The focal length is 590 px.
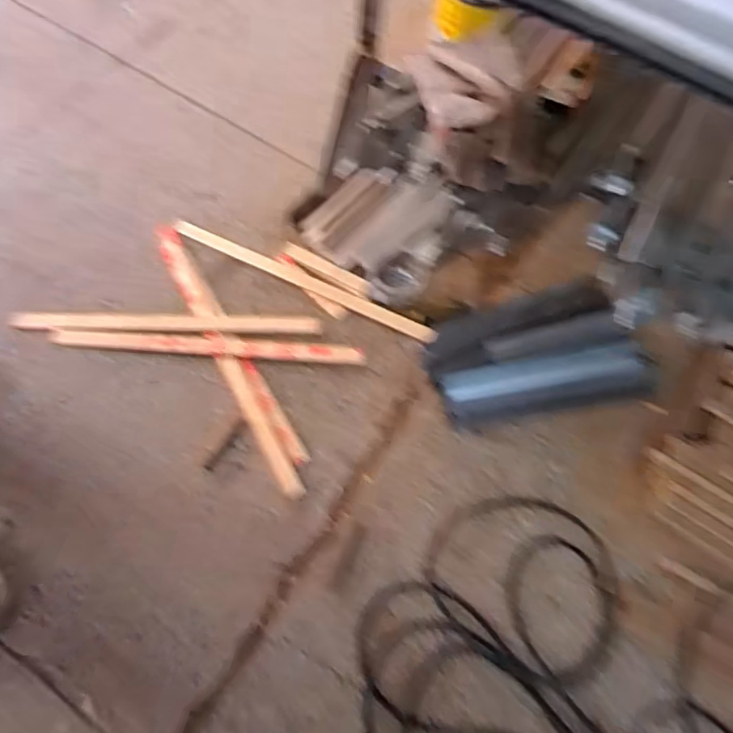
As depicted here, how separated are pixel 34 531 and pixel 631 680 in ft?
3.527

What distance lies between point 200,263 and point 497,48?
761mm

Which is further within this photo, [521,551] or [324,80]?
[324,80]

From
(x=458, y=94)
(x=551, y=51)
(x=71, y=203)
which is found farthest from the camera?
(x=71, y=203)

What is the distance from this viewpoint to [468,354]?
3.957 ft

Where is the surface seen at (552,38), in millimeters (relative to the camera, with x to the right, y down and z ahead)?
(360, -634, 1099)

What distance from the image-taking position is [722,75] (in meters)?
0.316

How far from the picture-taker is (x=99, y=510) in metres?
1.089

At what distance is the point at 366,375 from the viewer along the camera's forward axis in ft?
3.989

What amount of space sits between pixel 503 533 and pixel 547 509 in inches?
3.94

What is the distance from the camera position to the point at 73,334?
1219 mm

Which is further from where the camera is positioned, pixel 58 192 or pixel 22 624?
pixel 58 192

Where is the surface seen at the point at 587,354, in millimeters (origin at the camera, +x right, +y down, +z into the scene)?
(468, -26, 1240)

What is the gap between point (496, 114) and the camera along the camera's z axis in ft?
3.038

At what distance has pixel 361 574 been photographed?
1081mm

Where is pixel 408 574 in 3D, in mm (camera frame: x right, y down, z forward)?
(76, 374, 1083)

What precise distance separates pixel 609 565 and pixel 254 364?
0.783 meters

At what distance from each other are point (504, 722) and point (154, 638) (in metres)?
0.600

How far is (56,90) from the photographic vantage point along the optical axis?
147.1 centimetres

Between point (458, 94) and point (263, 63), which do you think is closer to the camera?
point (458, 94)

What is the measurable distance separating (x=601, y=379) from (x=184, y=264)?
0.938m

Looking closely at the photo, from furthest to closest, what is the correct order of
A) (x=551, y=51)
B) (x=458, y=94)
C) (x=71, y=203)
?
(x=71, y=203), (x=551, y=51), (x=458, y=94)

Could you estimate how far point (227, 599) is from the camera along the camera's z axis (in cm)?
103.5
